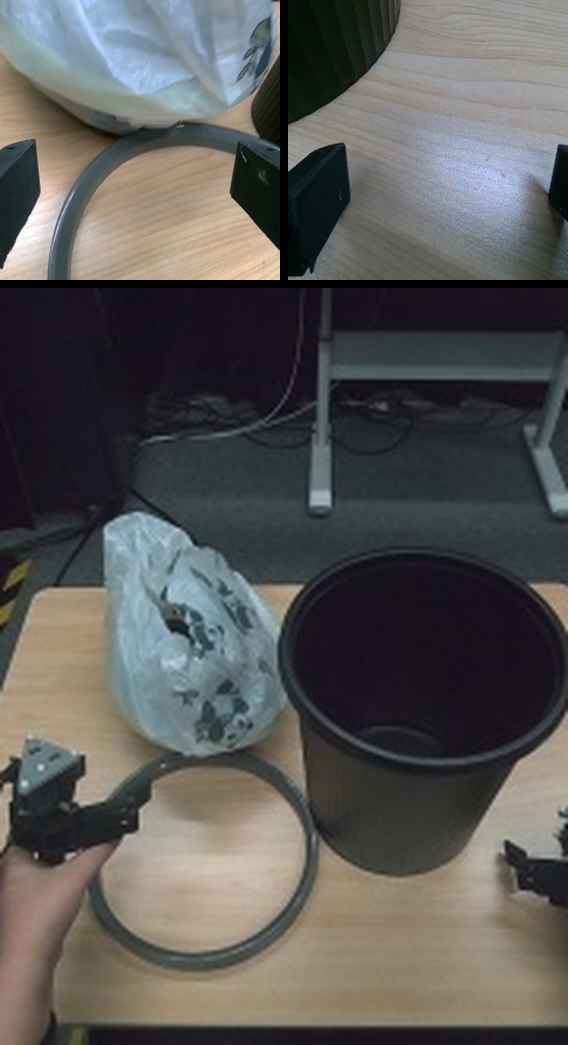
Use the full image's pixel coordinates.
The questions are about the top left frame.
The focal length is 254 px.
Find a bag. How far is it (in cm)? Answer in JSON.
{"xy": [125, 52], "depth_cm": 15.0}
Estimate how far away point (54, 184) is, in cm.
21.4
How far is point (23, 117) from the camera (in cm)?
25.9
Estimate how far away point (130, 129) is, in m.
0.23
